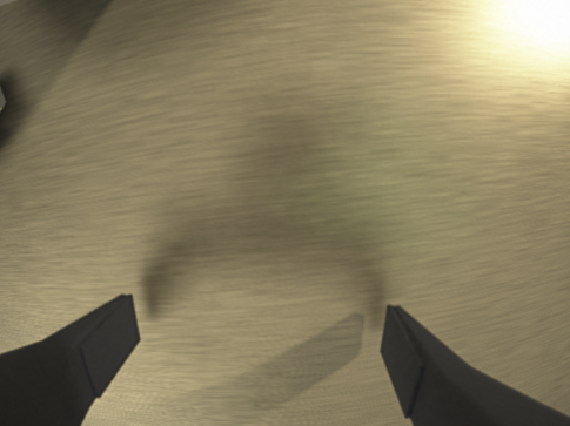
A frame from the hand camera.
Question: Give me the range from the camera to the spot at 384,401.
Answer: roughly 108 millimetres

Question: Relative to the camera, is the spot at 551,356 nearer than the spot at 446,21? Reply YES or NO.
Answer: NO

Question: Tell me how far into the scene the spot at 437,227 sits, measured from the camera.
Answer: roughly 94 millimetres

Question: From the camera, how far is the spot at 300,289?
Answer: roughly 99 millimetres

Question: Quick check: how far is the spot at 384,401 from the spot at 300,289?
Answer: roughly 58 millimetres

Question: How far does the spot at 193,236 lie from the point of view of this shot?
Answer: roughly 96 millimetres

Question: Distance of the spot at 94,106 from the lens?
Answer: roughly 89 millimetres

